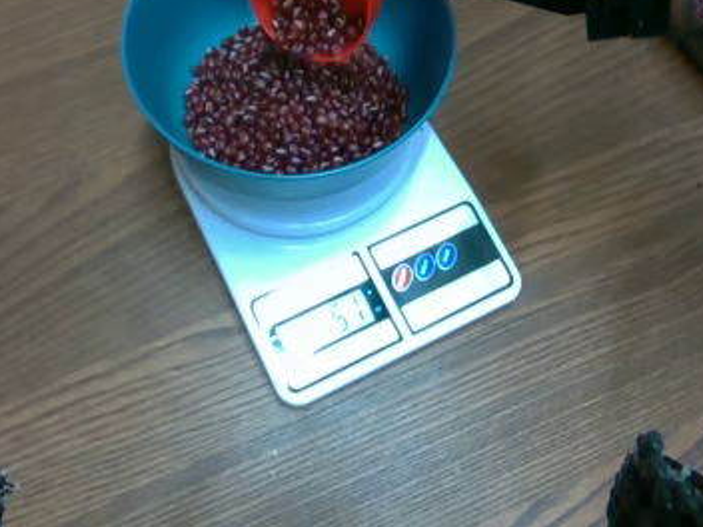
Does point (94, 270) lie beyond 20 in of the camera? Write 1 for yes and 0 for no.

0

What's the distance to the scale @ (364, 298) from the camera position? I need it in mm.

362 mm

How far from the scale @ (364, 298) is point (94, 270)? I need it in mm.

162 mm

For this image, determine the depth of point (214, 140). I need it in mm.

359 mm

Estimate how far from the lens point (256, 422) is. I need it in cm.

35.4 cm

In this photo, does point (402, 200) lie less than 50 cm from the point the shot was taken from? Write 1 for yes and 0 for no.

1

